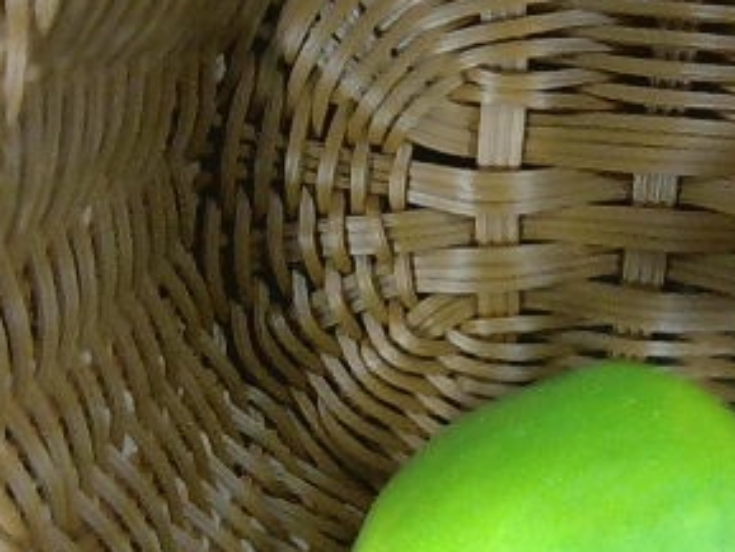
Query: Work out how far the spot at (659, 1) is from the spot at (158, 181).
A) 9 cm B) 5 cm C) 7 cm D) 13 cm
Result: A) 9 cm
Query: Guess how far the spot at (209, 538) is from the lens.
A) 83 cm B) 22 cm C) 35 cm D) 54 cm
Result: B) 22 cm
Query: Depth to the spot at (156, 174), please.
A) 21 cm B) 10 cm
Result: A) 21 cm
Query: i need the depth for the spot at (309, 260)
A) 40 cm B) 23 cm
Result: B) 23 cm
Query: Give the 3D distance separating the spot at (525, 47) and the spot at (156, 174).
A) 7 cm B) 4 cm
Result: A) 7 cm
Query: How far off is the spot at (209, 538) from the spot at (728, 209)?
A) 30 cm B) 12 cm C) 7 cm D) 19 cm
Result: B) 12 cm
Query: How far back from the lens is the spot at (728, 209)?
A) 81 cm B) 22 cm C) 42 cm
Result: B) 22 cm
